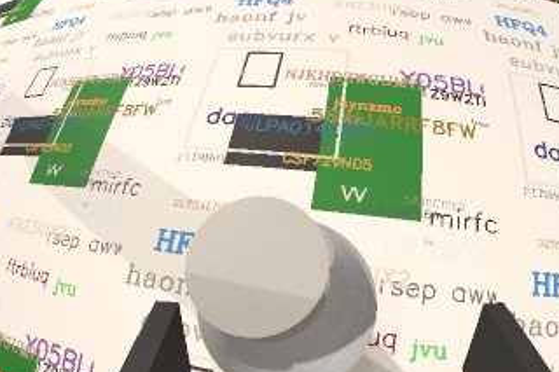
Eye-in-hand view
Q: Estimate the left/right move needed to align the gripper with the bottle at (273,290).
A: Left 1.4cm.
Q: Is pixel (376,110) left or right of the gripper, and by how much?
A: Right 4.8cm.
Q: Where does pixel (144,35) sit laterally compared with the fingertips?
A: Left 16.1cm.
